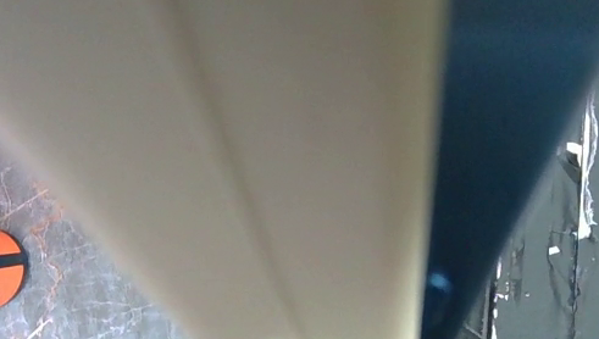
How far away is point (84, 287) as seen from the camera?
38.6 centimetres

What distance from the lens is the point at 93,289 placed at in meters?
0.386

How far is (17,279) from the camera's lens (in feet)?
1.244

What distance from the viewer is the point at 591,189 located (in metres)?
0.379

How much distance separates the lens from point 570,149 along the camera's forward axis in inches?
15.03

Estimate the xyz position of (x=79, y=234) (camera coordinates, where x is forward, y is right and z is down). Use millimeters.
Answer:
(388, -153, 46)

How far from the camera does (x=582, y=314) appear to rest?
373 mm

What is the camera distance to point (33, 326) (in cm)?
38.5

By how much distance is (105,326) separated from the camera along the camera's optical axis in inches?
15.10

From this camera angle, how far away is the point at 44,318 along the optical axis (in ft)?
1.263

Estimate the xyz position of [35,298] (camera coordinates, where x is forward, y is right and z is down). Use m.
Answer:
(0.386, -0.181, 0.090)

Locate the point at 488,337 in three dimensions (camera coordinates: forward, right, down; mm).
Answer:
(376, 140, 125)
